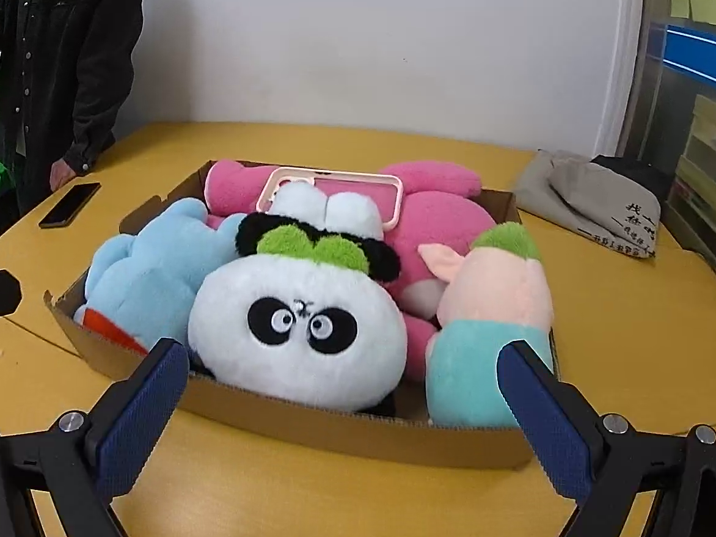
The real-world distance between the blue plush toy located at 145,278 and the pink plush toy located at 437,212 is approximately 28.4 cm.
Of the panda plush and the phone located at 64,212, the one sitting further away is the phone.
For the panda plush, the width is 14.7 cm.
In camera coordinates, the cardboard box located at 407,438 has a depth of 23.2 cm.
